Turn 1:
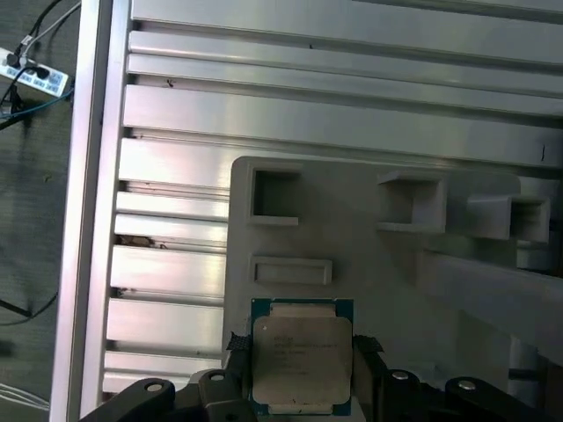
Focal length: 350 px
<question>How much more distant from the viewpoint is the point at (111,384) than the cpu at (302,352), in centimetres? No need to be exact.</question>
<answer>11cm</answer>
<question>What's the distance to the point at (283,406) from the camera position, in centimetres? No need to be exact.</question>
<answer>15cm</answer>
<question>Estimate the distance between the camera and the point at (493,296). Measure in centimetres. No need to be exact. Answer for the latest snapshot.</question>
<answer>17cm</answer>
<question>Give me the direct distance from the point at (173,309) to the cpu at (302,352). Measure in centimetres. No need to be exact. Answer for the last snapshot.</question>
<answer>14cm</answer>
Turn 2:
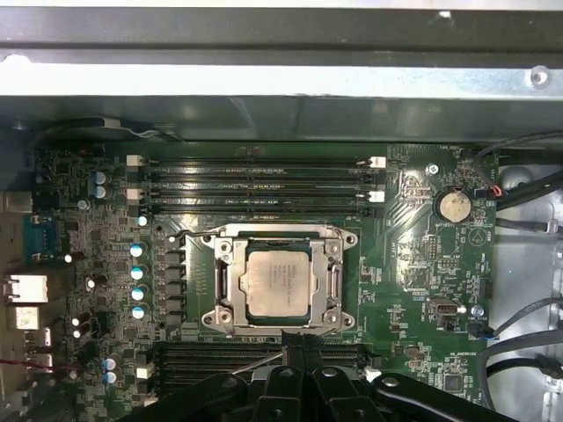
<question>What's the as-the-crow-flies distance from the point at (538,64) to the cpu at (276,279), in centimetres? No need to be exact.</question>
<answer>18cm</answer>
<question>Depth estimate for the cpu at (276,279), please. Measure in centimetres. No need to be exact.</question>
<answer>23cm</answer>
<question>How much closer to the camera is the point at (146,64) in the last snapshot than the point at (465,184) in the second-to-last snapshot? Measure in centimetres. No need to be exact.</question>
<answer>18cm</answer>
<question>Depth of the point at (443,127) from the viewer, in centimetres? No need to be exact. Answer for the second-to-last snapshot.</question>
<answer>26cm</answer>
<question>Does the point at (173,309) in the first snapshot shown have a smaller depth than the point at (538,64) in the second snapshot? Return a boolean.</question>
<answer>False</answer>
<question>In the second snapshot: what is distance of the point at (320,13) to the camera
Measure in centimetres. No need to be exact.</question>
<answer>7cm</answer>
